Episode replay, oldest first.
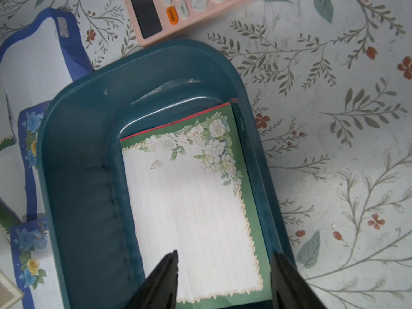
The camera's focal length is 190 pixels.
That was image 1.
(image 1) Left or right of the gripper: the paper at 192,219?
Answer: left
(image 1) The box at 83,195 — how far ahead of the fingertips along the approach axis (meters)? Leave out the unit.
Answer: 0.064
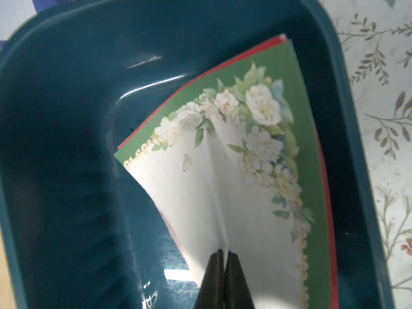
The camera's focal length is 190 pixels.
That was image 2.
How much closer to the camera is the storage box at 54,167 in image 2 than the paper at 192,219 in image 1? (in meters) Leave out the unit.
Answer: 0.072
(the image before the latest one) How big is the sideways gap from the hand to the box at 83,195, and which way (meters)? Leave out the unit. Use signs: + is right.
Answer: -0.121
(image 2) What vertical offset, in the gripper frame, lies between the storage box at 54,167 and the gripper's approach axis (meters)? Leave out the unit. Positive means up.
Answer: +0.035
